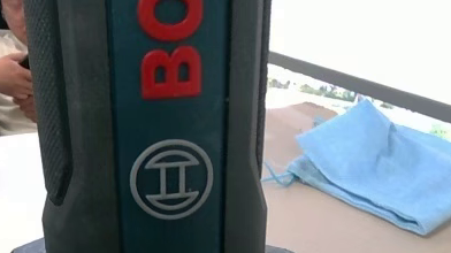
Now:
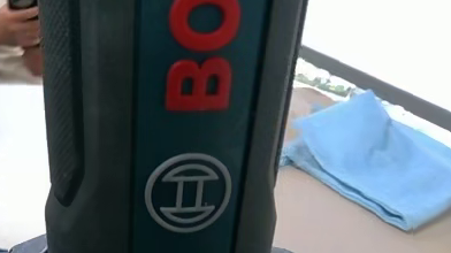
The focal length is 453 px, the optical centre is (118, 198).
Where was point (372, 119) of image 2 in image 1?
[373, 126]
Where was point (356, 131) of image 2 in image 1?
[359, 141]
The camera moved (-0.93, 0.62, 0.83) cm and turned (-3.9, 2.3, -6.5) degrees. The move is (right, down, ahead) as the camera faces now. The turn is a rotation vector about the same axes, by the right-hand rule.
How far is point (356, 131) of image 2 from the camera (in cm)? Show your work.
Match in image 1: (359, 141)
Lens distortion: small
Corrected for the turn = (359, 141) rotated by (3.9, -2.3, 6.5) degrees = (345, 137)
Parallax in x = 345 − 356 = -11 px
Pixels from centre = 345 − 118 = 227 px
Depth = (focal length × move right − pixels from centre × move ahead) ÷ parallax = (453 × (-0.93) − 227 × 0.83) ÷ (-11) = (-421.29 − 188.41) ÷ (-11) = -609.7 ÷ (-11) = 55.4 cm
